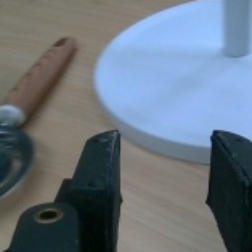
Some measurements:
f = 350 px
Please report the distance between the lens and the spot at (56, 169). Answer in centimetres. 20.5cm
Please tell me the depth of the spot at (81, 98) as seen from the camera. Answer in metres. 0.259m
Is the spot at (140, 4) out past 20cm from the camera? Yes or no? Yes
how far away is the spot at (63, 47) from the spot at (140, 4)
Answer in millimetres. 121mm
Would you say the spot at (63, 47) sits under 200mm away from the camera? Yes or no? No
